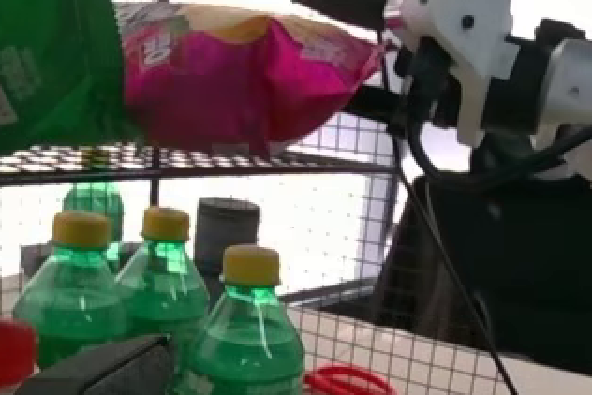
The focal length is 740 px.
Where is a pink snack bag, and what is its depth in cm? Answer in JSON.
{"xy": [223, 79], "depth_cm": 25.3}
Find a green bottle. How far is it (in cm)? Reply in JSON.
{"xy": [244, 382], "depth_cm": 36.8}
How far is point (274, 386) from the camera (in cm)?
37.5
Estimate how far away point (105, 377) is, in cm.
8.1
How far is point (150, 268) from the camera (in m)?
0.434
